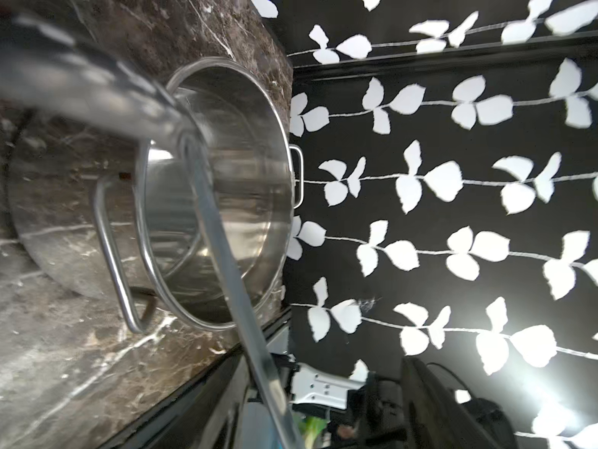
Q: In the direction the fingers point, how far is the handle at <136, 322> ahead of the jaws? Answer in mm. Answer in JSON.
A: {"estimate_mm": 60}
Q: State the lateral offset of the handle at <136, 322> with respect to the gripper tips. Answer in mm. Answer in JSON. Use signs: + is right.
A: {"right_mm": -121}
